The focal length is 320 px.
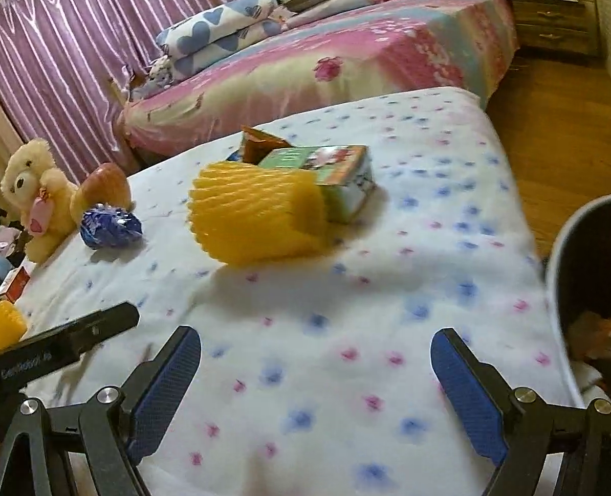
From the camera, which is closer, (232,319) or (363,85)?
(232,319)

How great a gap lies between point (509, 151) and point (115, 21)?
8.981ft

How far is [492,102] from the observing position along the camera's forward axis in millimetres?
1132

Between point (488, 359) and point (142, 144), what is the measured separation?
1.844 meters

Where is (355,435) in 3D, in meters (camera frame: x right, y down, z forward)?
(0.020, 0.076, 0.111)

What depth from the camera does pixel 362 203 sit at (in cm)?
20.4

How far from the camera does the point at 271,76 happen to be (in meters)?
0.680

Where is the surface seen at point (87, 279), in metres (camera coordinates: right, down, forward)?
(-0.252, 0.037, 0.301)

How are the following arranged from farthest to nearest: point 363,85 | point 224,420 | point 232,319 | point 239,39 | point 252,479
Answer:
point 239,39 → point 363,85 → point 232,319 → point 224,420 → point 252,479

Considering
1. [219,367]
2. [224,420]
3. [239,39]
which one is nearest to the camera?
[224,420]

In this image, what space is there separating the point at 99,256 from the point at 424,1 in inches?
58.30

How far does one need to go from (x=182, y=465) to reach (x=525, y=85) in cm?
182.3

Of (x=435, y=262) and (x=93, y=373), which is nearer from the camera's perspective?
(x=435, y=262)

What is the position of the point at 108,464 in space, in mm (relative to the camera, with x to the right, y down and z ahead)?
(-42, 46, 45)

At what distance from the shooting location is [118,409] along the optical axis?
65mm

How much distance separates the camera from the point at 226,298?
0.634 ft

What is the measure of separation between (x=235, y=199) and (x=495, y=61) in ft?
4.348

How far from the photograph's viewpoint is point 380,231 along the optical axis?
183 millimetres

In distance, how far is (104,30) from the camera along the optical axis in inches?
64.41

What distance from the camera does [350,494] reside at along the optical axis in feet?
0.306

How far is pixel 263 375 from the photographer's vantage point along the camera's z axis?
147 millimetres

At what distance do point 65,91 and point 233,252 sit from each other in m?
2.550

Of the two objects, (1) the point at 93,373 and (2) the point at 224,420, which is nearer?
(2) the point at 224,420
